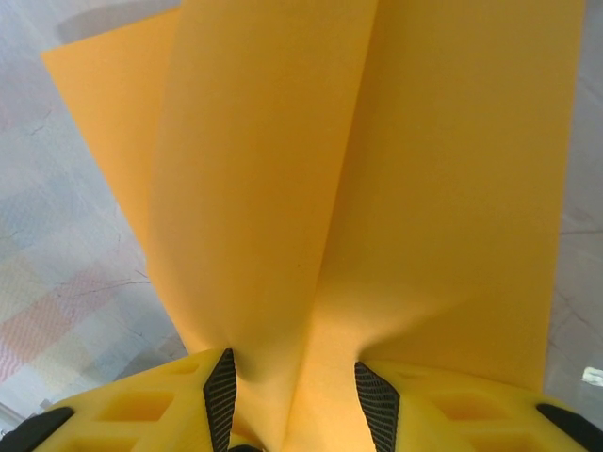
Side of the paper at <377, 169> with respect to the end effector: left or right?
Right.
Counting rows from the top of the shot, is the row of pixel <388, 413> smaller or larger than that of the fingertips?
Larger.
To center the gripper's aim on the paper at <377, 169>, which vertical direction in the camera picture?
Up.
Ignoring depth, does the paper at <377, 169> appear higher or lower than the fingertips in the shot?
Higher.
